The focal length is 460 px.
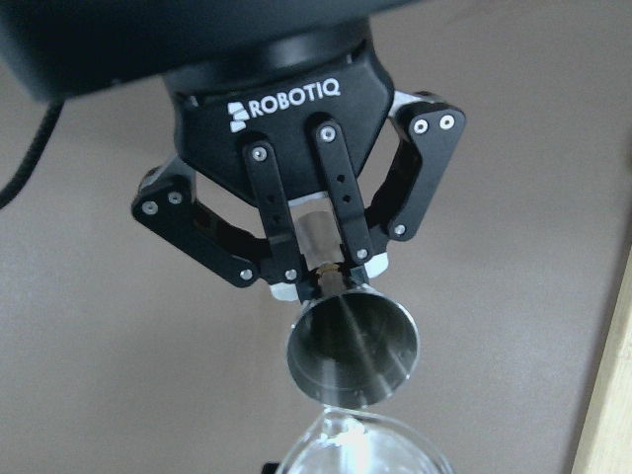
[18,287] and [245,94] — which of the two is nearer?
[245,94]

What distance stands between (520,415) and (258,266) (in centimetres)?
31.1

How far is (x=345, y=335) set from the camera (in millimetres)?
180

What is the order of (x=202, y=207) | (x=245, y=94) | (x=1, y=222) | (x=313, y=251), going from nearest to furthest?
(x=245, y=94) → (x=202, y=207) → (x=313, y=251) → (x=1, y=222)

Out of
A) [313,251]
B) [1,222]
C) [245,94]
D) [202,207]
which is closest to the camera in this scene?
[245,94]

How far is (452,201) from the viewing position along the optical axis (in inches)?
14.09

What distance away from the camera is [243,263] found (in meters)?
0.182

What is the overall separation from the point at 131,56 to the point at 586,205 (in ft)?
1.251

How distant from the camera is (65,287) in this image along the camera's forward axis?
0.355m

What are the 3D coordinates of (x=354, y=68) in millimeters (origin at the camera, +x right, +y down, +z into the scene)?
(12, -55, 150)

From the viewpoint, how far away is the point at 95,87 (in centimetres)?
6.9

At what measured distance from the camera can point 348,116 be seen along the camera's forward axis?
15.9 cm

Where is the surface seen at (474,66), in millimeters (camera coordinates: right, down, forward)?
(119, -128, 345)

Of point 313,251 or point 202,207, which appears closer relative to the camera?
point 202,207

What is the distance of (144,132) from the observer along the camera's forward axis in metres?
0.342

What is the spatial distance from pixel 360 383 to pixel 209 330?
225 mm

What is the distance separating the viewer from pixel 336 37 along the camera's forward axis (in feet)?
0.421

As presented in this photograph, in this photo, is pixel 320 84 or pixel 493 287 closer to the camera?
pixel 320 84

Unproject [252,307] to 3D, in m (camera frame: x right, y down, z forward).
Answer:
(-0.052, 0.057, 0.363)

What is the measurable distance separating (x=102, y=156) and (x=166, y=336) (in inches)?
5.78

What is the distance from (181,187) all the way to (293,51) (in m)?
0.066

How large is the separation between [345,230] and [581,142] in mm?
273

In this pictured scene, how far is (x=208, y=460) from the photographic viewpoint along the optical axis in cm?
37.8
